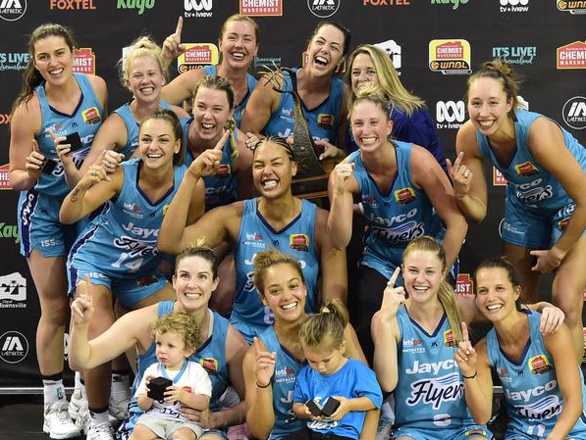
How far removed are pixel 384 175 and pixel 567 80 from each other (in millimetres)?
1549

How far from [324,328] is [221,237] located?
0.92 meters

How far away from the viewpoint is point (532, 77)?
16.7 feet

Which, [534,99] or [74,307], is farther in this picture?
[534,99]

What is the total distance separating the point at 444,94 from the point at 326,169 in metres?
1.11

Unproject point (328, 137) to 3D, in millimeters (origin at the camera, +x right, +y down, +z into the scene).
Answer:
(177, -413, 4643)

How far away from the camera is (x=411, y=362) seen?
3734mm

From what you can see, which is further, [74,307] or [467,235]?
[467,235]

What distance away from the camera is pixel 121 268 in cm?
426

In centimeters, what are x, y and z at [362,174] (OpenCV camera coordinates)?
(31, -20, 416)

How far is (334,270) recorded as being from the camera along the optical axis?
13.4 ft

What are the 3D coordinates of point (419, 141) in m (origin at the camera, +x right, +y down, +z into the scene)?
(0.58, -0.36, 4.27)

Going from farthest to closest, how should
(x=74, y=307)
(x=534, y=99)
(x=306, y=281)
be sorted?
1. (x=534, y=99)
2. (x=306, y=281)
3. (x=74, y=307)

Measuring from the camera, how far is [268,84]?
4602mm

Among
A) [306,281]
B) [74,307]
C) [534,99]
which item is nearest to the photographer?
[74,307]

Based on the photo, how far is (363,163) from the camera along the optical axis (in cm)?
417

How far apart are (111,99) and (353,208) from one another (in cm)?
165

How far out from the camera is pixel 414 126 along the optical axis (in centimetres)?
425

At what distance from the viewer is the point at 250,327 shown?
4.17 m

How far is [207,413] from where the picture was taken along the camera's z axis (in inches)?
147

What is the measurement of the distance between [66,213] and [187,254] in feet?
2.14

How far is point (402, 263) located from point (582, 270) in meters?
0.92

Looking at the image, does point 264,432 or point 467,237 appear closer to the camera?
point 264,432
